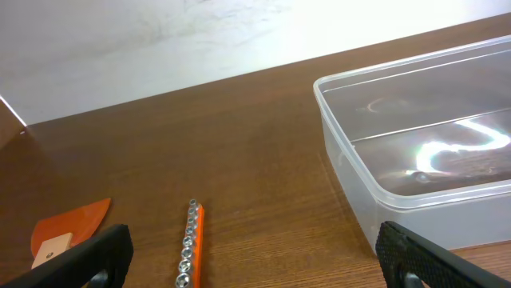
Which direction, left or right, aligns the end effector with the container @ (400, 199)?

Right!

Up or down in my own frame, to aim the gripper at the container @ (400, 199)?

Go down.

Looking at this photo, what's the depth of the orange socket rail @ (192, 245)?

Close to 268 millimetres.

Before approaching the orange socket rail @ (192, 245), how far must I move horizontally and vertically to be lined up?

Just 67 millimetres left and 139 millimetres down.

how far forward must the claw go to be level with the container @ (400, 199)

63 millimetres or so.

